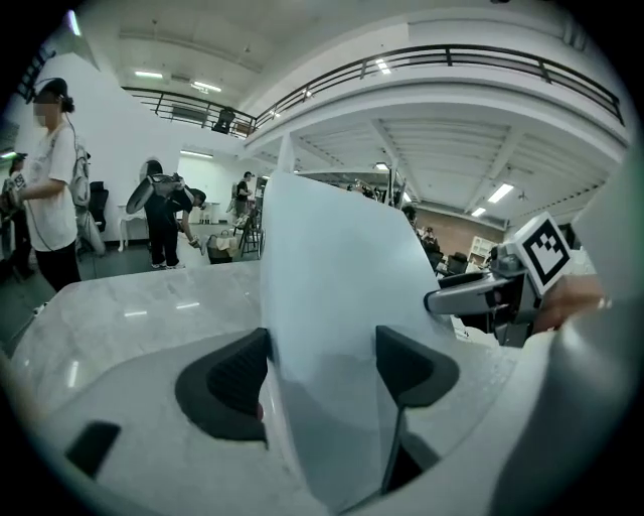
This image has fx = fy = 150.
How far does pixel [420, 129] lie from the point of view of this shot (centimetres)? -> roughly 177 centimetres
how far is it pixel [223, 254] to pixel [445, 304]
In centimetres, please. -> roughly 228 centimetres
Which is farther from the spot the photo was taken from, pixel [445, 304] or pixel [207, 295]? -> pixel [207, 295]
Pick the farther one: pixel [223, 254] or pixel [258, 146]. -> pixel [258, 146]
What's the distance from my viewpoint to pixel [419, 174] (centimetres)? -> roughly 347 centimetres
